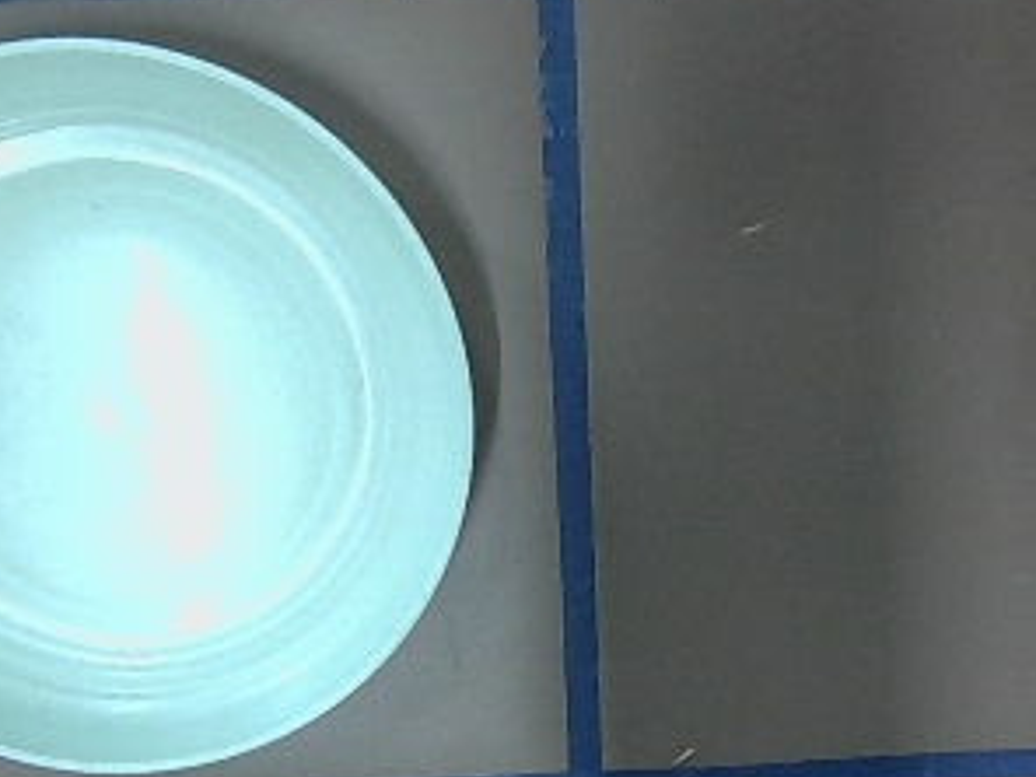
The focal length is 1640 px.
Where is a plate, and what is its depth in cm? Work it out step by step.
Location: (96, 390)
Edges: (94, 40), (94, 768)
Size in the image = 768 - 40 = 728 px
Real size ≈ 19.6 cm
Distance from the camera = focal length · real size / size in the image = 1640 · 19.6 / 728 = 44.2 cm
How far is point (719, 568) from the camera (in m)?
0.468
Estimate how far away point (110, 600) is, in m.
0.459
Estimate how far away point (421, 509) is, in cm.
44.2
